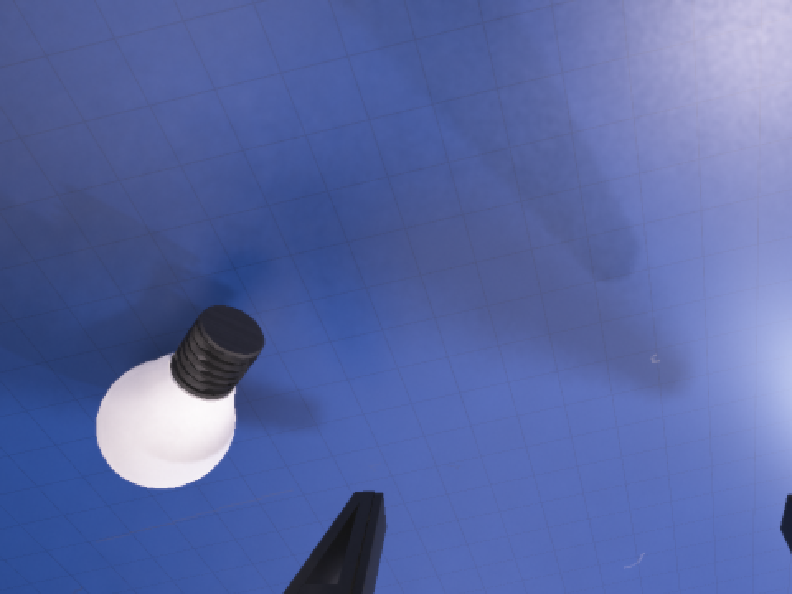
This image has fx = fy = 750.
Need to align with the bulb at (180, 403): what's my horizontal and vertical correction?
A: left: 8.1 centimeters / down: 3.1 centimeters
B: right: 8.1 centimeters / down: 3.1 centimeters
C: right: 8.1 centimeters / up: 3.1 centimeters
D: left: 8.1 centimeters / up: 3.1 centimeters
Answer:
D
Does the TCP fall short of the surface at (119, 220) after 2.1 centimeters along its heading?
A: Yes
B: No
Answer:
B
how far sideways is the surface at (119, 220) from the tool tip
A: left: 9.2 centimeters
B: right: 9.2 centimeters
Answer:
A
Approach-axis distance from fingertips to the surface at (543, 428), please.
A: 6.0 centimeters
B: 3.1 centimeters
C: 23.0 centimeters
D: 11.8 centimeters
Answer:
B
